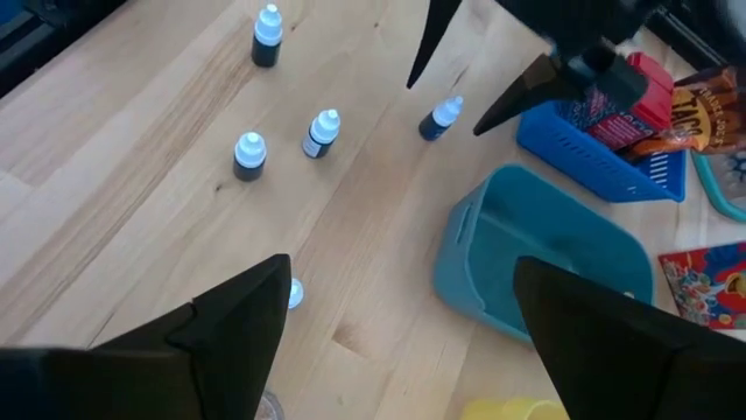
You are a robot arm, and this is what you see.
Suppose the planner flips the frame vertically. Which side, left or right, holds the blue basket near (623, 182)?
A. right B. left
Answer: A
Reading the picture like a line of English text, which of the brown packet near (708, 121) or the small bottle near (438, 120) would you reach last?
A. the small bottle B. the brown packet
Answer: B
With sorted(objs, key=lambda o: o.x), would the brown packet near (708, 121) appear after or before a detection at the image's centre column?
A. after B. before
Answer: A
